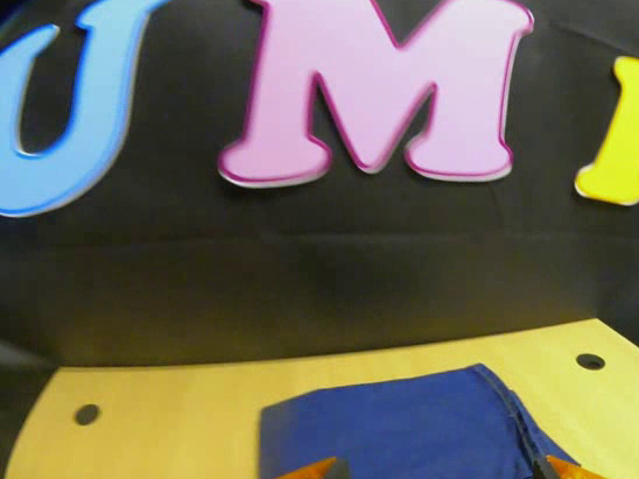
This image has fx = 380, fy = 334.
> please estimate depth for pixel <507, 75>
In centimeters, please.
roughly 37.4 centimeters
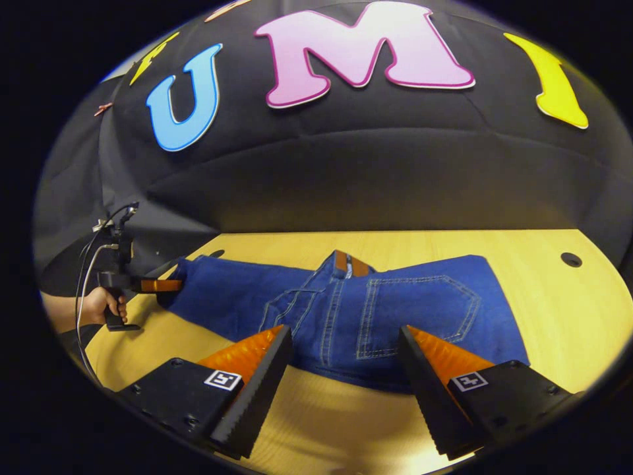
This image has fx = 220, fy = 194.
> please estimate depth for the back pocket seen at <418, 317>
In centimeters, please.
roughly 19.1 centimeters
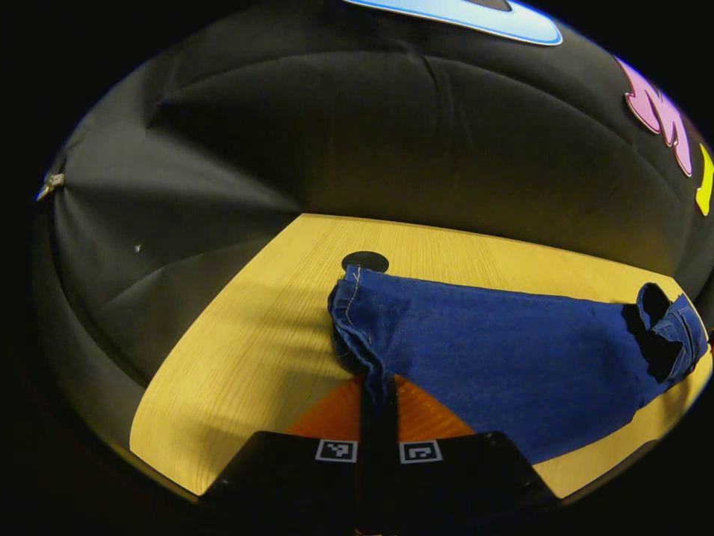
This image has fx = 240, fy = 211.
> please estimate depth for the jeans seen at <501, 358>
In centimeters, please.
roughly 14.7 centimeters
